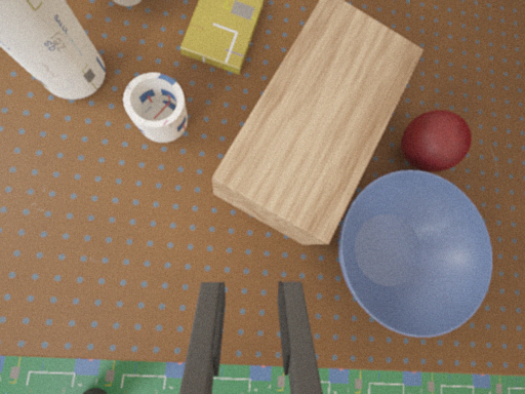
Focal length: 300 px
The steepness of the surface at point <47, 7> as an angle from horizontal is 90 deg.
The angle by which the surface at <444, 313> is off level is 63 deg.
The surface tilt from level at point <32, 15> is 90 deg.
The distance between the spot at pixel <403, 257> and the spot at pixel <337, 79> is 0.17 m.
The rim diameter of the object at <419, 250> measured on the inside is 0.13 m.
